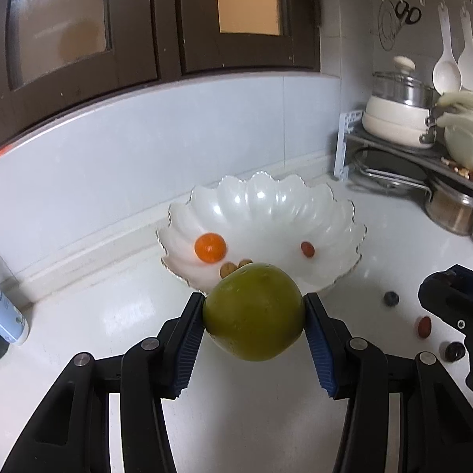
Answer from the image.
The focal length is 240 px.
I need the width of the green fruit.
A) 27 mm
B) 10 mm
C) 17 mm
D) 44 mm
D) 44 mm
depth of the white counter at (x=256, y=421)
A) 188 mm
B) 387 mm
A) 188 mm
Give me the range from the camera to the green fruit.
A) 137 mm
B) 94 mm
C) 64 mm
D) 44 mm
B) 94 mm
